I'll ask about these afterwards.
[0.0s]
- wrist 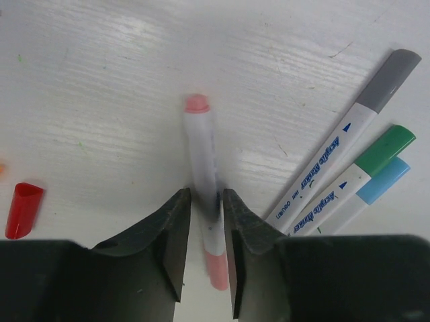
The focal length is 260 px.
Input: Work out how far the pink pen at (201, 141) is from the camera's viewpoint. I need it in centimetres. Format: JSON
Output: {"result_cm": 13.5}
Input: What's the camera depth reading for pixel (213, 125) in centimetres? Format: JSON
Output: {"result_cm": 13.5}
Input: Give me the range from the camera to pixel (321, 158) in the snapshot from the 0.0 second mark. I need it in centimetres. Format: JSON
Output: {"result_cm": 14.1}
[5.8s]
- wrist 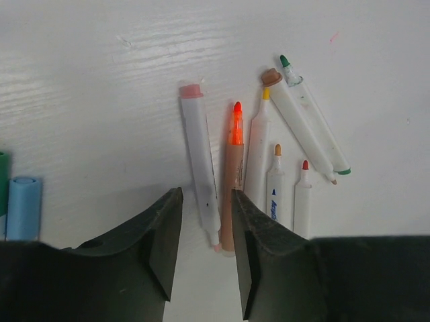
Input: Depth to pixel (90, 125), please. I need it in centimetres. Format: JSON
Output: {"result_cm": 13.5}
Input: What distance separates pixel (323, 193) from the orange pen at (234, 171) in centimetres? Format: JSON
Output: {"result_cm": 9.5}
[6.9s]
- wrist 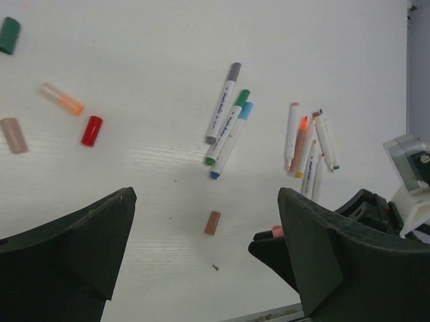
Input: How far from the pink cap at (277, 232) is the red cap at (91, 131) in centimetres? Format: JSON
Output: {"result_cm": 21.3}
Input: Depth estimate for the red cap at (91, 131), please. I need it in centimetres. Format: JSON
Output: {"result_cm": 26.6}
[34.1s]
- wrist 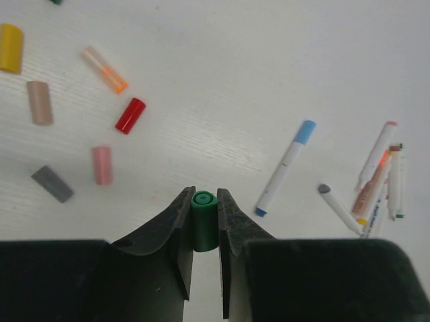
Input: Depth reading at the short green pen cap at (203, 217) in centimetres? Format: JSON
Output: {"result_cm": 12.0}
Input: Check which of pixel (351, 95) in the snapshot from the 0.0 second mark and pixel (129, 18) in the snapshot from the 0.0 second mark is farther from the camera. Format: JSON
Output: {"result": "pixel (351, 95) in the snapshot from the 0.0 second mark"}
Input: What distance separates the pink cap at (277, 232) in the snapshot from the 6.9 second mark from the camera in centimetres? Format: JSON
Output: {"result_cm": 26.1}
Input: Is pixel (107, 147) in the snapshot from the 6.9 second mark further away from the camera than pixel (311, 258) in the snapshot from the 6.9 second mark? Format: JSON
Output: {"result": true}
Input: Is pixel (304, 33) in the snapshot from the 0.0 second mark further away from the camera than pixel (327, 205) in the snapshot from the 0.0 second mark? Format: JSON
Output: {"result": false}
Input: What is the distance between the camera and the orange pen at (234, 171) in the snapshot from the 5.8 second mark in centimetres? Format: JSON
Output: {"result_cm": 17.0}
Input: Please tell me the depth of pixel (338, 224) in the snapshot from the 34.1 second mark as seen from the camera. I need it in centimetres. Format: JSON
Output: {"result_cm": 34.5}
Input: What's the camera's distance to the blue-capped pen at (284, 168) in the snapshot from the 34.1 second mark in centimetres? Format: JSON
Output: {"result_cm": 29.1}
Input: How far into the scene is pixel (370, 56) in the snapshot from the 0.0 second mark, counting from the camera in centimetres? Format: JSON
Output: {"result_cm": 12.8}
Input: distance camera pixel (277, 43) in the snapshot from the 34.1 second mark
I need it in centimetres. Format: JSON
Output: {"result_cm": 27.6}
